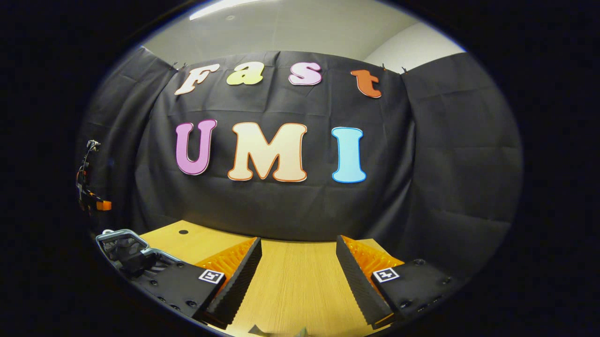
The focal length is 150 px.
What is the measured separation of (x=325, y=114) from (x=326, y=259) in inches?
30.56

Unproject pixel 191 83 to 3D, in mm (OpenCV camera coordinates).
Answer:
(-773, -713, 648)

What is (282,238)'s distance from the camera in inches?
26.65

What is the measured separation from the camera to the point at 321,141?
697 millimetres

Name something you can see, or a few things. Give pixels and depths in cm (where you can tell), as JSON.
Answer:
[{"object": "suitcase", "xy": [123, 251]}, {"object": "bare table", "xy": [295, 285], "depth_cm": 35.9}]

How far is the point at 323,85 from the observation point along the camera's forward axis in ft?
2.36

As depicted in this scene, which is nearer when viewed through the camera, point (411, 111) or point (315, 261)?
point (315, 261)

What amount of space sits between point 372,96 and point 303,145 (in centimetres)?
58.2

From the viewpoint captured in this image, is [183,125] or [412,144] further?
[412,144]

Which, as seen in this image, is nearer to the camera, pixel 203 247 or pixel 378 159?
pixel 203 247

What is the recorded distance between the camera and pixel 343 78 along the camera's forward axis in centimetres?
73.4

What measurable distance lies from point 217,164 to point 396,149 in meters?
0.95

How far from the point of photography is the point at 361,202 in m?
0.69

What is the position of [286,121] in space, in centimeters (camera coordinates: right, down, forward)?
(-6.8, -27.8, 68.7)

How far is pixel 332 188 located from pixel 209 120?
0.72 m

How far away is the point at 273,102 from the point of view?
688 mm

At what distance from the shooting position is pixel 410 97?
0.72m

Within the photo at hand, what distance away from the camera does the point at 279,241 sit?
26.28 inches
